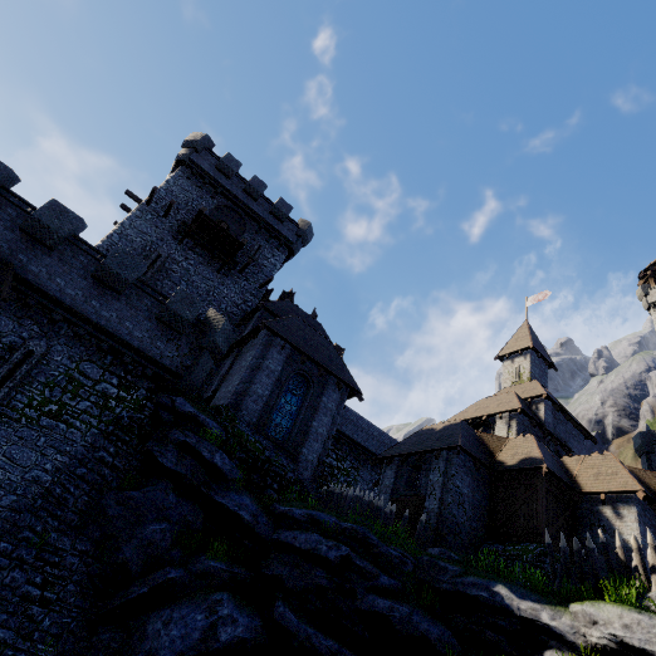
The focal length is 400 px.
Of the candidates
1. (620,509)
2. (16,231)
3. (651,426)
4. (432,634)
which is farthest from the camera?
(651,426)

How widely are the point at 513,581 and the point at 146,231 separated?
2616 centimetres

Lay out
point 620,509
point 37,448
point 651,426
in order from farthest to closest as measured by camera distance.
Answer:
point 651,426 > point 620,509 > point 37,448

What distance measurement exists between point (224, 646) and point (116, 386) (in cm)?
989

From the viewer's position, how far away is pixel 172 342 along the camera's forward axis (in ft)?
59.0

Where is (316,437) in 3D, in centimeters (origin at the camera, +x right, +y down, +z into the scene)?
(-60, 557, 2070)

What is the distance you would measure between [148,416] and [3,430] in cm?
466

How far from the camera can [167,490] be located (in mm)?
15317

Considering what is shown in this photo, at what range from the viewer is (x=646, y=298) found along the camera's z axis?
165 feet

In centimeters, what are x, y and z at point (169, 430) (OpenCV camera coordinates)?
(-642, 411, 1650)

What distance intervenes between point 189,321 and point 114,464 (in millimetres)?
6371

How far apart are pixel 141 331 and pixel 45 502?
6.87 m

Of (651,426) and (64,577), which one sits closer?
(64,577)

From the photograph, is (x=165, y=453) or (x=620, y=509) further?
(x=620, y=509)

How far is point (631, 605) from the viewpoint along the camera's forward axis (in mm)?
11281

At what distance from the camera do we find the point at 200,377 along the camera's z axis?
60.0 ft

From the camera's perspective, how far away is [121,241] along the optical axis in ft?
79.7

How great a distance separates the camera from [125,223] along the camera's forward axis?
81.6ft

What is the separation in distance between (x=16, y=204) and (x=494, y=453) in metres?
27.2

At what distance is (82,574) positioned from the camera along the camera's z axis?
532 inches

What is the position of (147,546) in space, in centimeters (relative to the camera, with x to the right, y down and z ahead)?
(-617, 744, 1411)

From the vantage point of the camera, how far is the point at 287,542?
1445 cm

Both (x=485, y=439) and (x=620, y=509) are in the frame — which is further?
(x=485, y=439)
